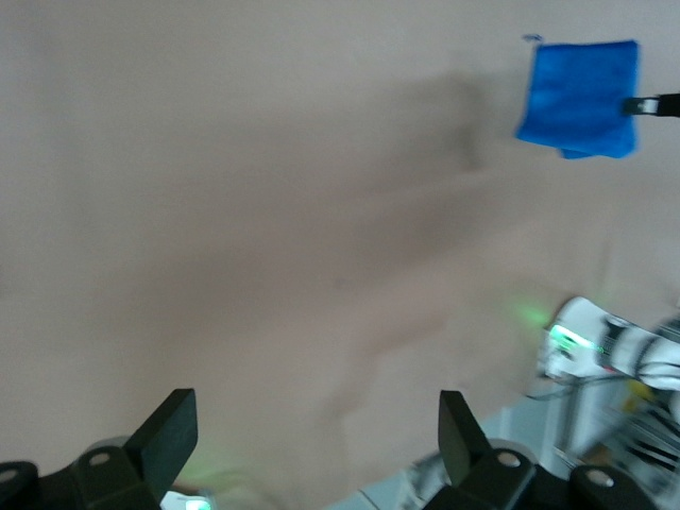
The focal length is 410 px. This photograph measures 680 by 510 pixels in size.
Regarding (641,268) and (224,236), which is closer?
(224,236)

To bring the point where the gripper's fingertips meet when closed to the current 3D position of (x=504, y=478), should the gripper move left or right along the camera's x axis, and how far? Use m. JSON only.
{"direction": "right", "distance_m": 0.049}

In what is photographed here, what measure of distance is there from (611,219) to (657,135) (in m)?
0.232

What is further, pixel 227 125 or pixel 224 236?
pixel 224 236

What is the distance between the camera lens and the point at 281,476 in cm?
76.6

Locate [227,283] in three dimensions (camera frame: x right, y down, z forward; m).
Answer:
(-0.168, 0.034, 0.598)

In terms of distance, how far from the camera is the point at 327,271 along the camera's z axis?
67.4 centimetres

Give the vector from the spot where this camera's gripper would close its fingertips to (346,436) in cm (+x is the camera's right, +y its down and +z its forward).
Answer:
(1.7, 28.9, 65.2)

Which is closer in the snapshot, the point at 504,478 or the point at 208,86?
the point at 504,478

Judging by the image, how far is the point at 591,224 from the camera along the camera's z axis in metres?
0.999

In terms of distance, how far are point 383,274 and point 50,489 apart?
647 mm

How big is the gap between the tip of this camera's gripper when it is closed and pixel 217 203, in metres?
0.443

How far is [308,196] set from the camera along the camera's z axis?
0.615m

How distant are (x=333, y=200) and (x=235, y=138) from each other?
0.569 feet

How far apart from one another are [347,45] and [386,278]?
38.0 centimetres

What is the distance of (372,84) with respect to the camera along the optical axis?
60.9 centimetres

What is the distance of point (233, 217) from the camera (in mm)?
571

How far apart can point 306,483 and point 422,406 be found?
29.0 centimetres

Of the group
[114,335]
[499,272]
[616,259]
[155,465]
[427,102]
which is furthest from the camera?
[616,259]

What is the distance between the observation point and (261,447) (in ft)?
2.372

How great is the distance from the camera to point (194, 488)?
0.682 metres

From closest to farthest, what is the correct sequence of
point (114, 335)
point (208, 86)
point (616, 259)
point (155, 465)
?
1. point (155, 465)
2. point (208, 86)
3. point (114, 335)
4. point (616, 259)

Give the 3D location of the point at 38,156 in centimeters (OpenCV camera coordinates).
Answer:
(-33.3, -11.3, 44.7)

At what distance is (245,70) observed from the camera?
52.0 centimetres

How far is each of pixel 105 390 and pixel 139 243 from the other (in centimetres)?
21.3

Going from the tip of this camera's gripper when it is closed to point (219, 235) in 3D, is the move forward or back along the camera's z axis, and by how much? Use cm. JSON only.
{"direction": "forward", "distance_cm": 40.5}

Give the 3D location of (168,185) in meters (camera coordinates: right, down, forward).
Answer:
(-0.221, -0.094, 0.518)
